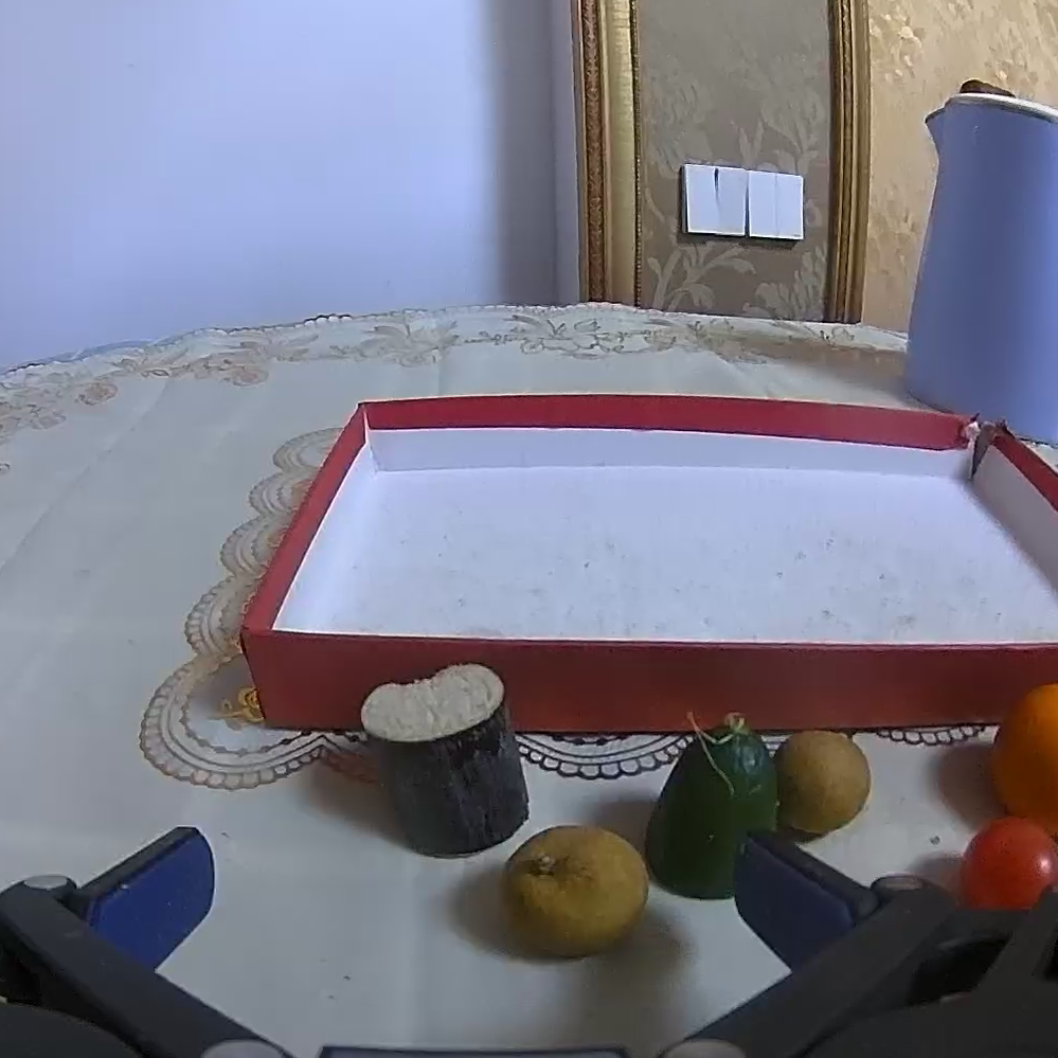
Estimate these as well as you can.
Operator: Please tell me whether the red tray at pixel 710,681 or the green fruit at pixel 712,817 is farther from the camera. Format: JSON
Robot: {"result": "red tray"}
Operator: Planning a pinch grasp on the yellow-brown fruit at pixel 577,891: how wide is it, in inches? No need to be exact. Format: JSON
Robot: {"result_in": 1}
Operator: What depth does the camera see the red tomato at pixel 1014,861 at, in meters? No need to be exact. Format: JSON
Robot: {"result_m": 0.14}
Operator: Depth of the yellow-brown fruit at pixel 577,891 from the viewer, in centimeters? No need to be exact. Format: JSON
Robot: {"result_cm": 15}
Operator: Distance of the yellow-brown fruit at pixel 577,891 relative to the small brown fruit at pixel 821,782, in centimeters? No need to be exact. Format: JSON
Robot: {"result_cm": 7}
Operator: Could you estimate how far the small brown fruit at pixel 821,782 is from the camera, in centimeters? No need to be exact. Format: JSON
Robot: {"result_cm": 17}
